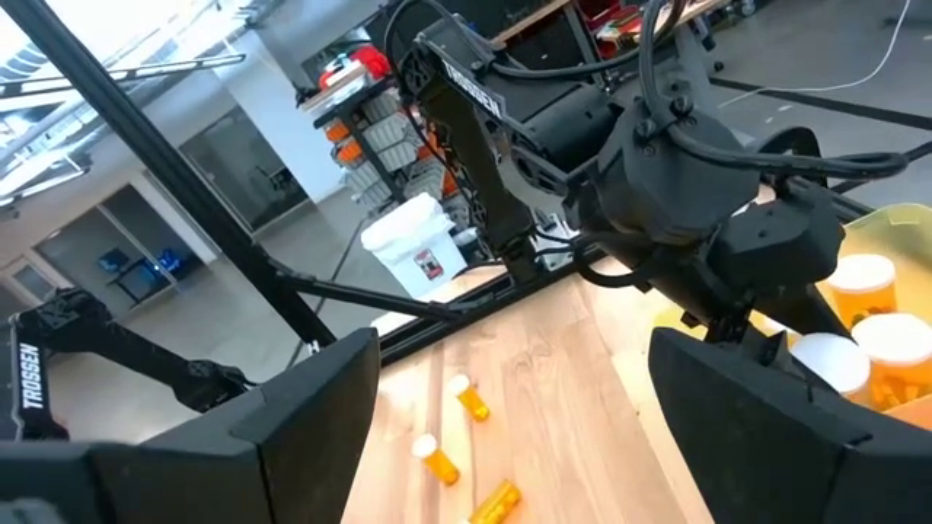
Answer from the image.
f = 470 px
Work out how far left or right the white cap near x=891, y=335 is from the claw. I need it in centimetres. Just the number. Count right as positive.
29.1
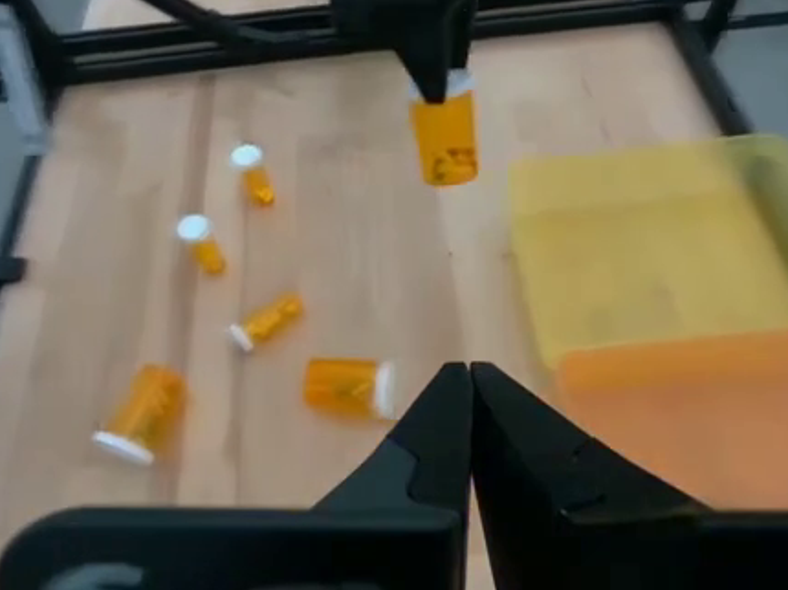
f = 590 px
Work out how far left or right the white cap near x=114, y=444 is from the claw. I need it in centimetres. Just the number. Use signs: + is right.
-22.3
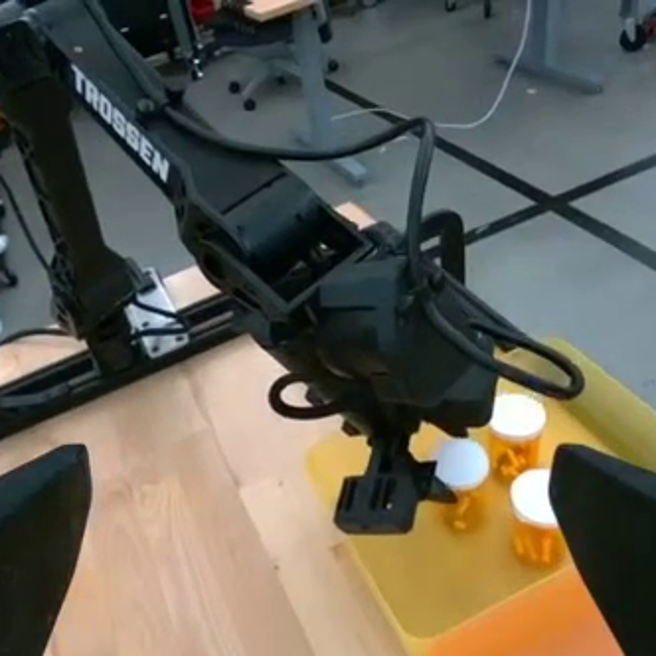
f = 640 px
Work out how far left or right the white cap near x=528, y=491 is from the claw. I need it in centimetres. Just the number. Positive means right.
18.0
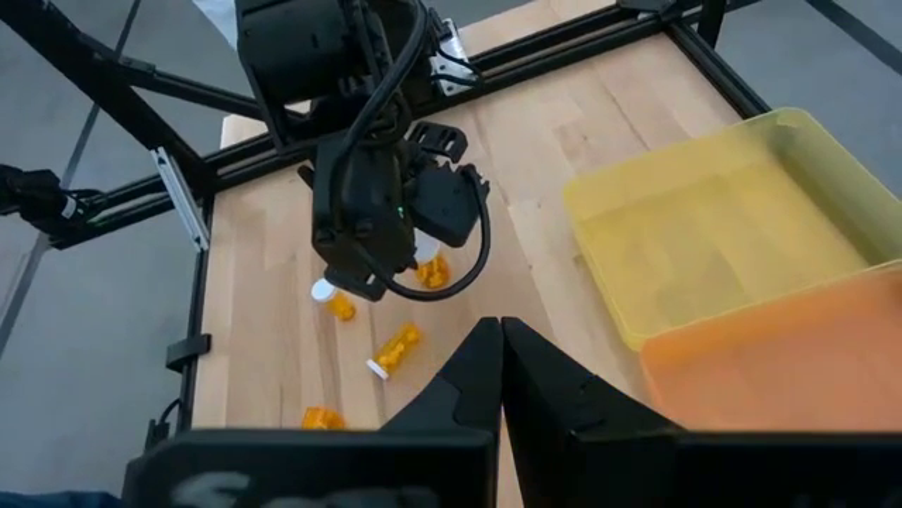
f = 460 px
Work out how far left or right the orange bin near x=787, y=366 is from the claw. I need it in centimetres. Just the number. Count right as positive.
28.2
